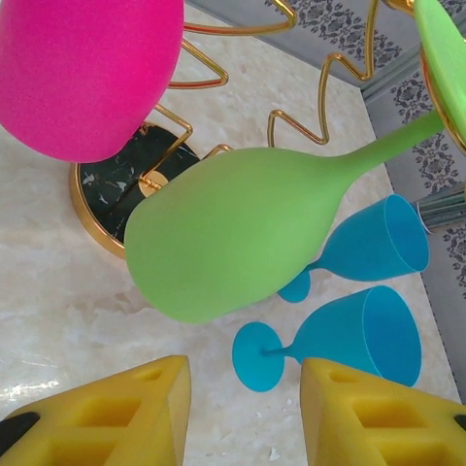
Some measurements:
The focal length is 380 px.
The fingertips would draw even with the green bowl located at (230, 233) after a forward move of 7.8 cm.
